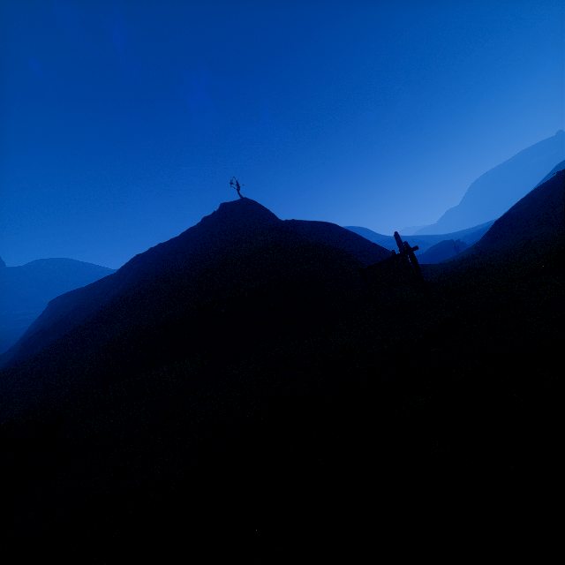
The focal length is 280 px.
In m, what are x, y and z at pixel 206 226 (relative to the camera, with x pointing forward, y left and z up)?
(43.66, 11.80, 8.66)

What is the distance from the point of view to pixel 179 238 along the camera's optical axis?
1901 inches

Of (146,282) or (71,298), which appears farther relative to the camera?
(71,298)

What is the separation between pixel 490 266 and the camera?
14391 millimetres

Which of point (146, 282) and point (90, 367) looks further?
point (146, 282)

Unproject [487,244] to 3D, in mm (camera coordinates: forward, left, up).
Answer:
(37250, -27064, 5064)

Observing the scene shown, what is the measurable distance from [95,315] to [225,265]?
1953 cm

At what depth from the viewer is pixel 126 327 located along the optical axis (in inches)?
987

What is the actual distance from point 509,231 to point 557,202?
246 inches

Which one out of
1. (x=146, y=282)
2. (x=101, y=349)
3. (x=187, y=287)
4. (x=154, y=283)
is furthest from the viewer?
(x=146, y=282)

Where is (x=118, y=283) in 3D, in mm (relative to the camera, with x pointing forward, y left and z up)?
(49906, 28930, -234)

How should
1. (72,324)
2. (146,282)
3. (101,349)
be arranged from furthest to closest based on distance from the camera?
(72,324), (146,282), (101,349)

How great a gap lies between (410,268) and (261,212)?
34.5m

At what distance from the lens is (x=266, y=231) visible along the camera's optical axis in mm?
30938

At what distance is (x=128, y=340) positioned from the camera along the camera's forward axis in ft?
55.7

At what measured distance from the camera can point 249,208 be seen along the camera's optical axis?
1671 inches

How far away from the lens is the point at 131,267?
167 ft

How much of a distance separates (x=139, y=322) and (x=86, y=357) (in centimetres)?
448

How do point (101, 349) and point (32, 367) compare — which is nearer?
point (101, 349)

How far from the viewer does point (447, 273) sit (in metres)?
21.7

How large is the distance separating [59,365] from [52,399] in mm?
7733

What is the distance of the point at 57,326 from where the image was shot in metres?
42.0

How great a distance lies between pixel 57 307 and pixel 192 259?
4799cm
